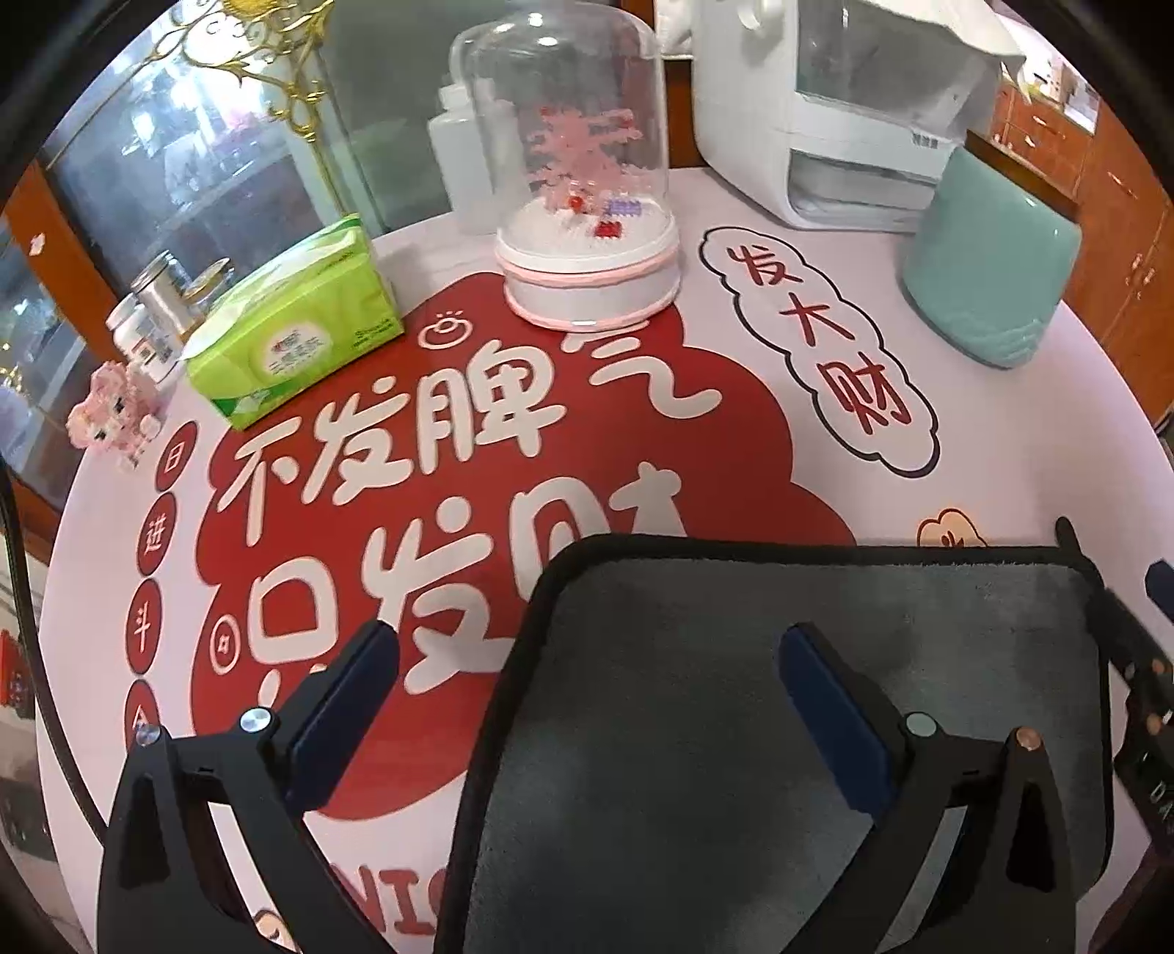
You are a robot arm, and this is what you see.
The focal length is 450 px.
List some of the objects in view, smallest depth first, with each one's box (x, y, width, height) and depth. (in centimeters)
green tissue pack: [183, 216, 221, 214], 20.6 cm
white plastic bottle: [428, 83, 69, 152], 24.3 cm

